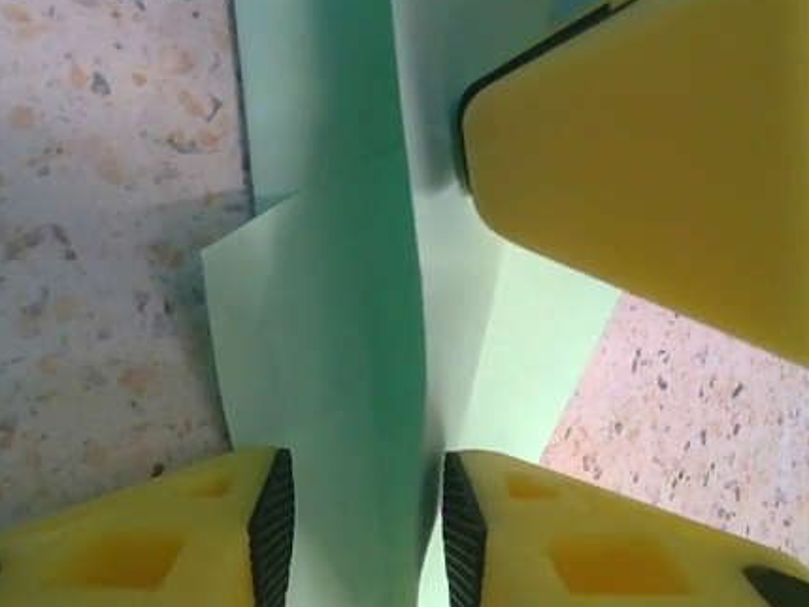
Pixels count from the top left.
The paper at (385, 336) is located 2 centimeters from the end effector's fingertips.
